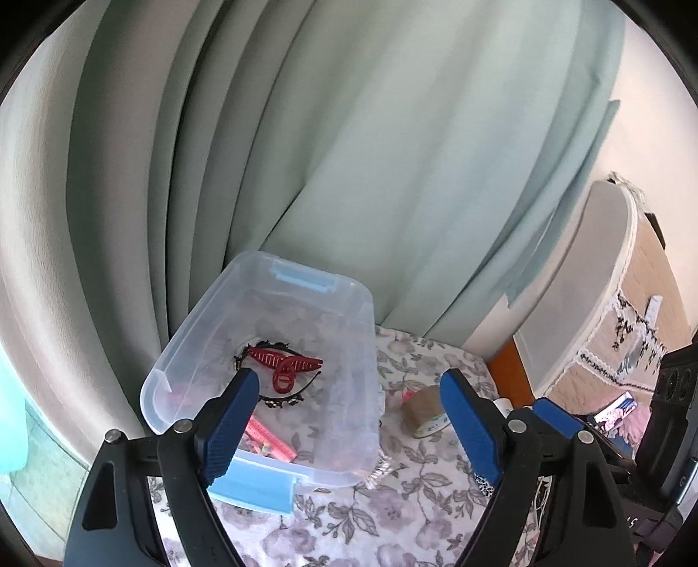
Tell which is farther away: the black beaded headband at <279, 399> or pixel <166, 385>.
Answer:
The black beaded headband at <279, 399>
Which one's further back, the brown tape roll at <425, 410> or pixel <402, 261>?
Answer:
Pixel <402, 261>
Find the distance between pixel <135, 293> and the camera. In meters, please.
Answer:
0.203 metres
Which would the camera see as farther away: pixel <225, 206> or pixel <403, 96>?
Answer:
Pixel <225, 206>
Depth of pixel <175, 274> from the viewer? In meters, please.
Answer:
0.339 metres
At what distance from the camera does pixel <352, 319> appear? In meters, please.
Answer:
0.397 metres
